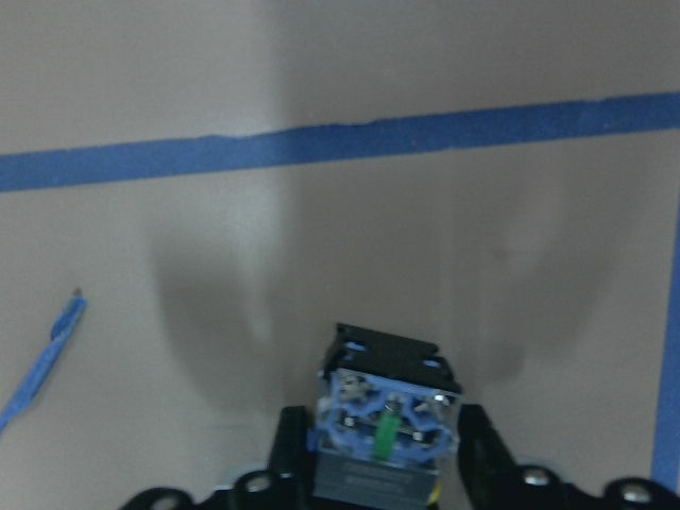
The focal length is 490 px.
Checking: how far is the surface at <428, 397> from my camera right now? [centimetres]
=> 12.6 centimetres
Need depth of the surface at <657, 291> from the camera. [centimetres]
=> 15.2 centimetres
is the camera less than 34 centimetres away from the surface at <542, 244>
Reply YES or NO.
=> YES
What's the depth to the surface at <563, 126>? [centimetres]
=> 13.8 centimetres
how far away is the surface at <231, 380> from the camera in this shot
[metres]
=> 0.155 metres
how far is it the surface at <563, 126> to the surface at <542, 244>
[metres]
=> 0.034 metres
